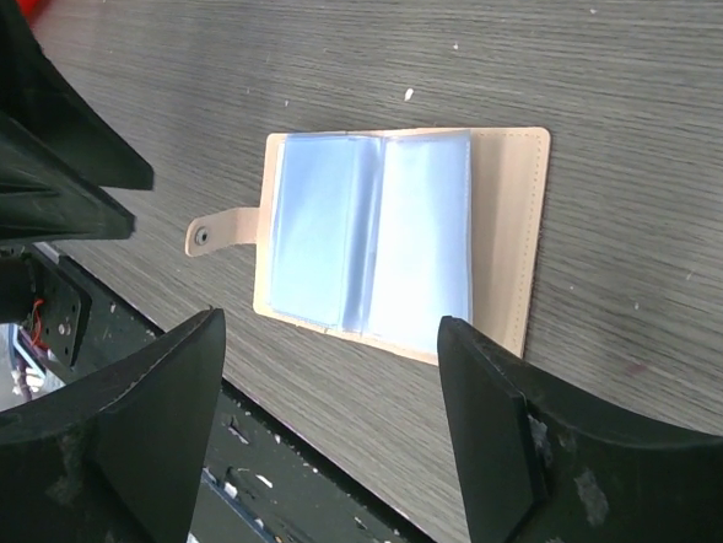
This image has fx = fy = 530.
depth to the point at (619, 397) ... 7.8 in.
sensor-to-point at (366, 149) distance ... 9.9 in.
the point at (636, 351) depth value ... 7.7 in.
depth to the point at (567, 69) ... 8.1 in.
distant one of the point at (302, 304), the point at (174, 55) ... The point at (174, 55).
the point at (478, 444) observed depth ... 4.2 in.
